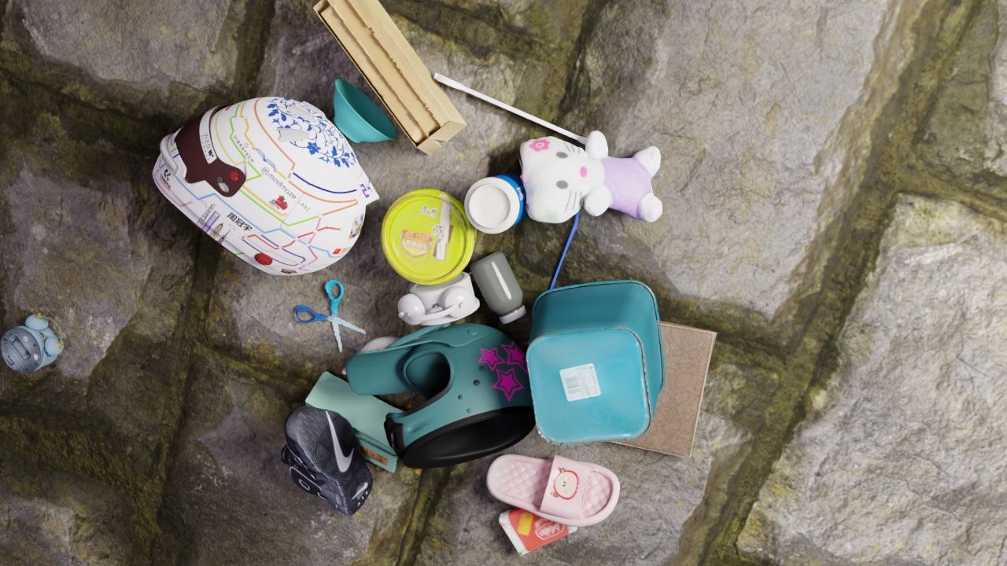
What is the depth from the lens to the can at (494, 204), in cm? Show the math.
Edges: (463, 204), (524, 204)
Actual size across the line of sight ≈ 9.0 cm
Apparent size = 524 - 463 = 61 px
Focal length ≈ 720 px
Depth = focal length × actual size / apparent size = 720 × 9.0 / 61 = 106.2 cm
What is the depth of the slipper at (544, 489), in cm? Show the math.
Edges: (486, 472), (617, 503)
Actual size across the line of sight ≈ 21.8 cm
Apparent size = √((617 - 486)² + (503 - 472)²) = 135 px
Depth = focal length × actual size / apparent size = 720 × 21.8 / 135 = 116.3 cm
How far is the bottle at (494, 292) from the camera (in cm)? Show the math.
Edges: (483, 257), (515, 320)
Actual size across the line of sight ≈ 11.2 cm
Apparent size = √((515 - 483)² + (320 - 257)²) = 71 px
Depth = focal length × actual size / apparent size = 720 × 11.2 / 71 = 113.6 cm
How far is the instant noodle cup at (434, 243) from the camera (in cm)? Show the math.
Edges: (428, 189), (428, 285)
Actual size across the line of sight ≈ 15.1 cm
Apparent size = 285 - 189 = 96 px
Depth = focal length × actual size / apparent size = 720 × 15.1 / 96 = 113.2 cm
